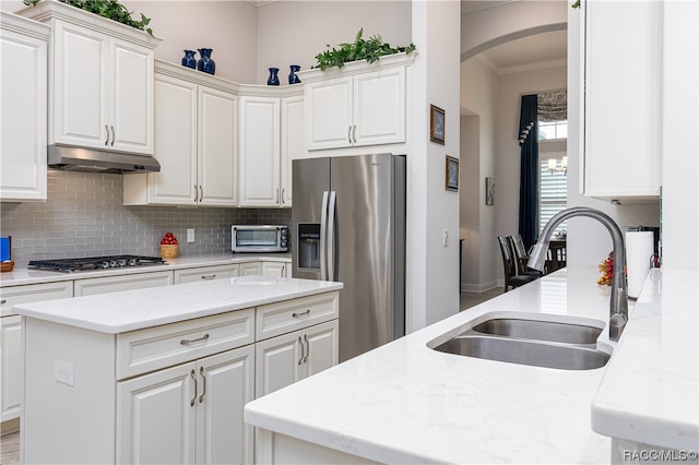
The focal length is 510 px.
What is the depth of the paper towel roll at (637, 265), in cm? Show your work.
Edges: (637, 231), (637, 298)
Actual span ≈ 28.2 cm
Span in pixels = 298 - 231 = 67 px
Distance = focal length · actual span / span in pixels = 510 · 28.2 / 67 = 214.7 cm
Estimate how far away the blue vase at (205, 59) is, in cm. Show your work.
Edges: (206, 48), (206, 73)
Actual span ≈ 23.1 cm
Span in pixels = 73 - 48 = 25 px
Distance = focal length · actual span / span in pixels = 510 · 23.1 / 25 = 471.2 cm
